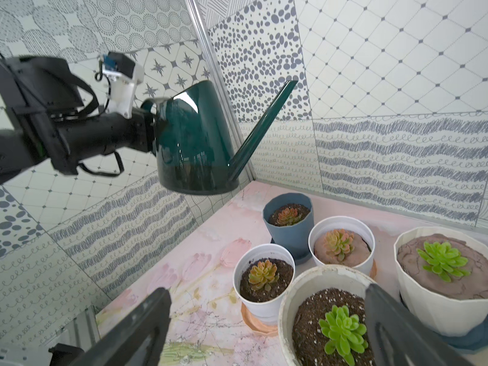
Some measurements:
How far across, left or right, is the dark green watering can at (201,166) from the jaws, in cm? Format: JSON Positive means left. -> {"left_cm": 10.3}
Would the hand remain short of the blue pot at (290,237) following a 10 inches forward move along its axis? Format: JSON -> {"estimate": true}
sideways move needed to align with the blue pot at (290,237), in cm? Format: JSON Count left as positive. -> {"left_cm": -6.1}
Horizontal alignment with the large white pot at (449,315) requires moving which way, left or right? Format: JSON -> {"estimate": "right"}
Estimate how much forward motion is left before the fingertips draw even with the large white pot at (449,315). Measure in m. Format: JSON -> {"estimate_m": 0.127}
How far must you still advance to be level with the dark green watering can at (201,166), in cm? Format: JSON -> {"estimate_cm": 23.4}
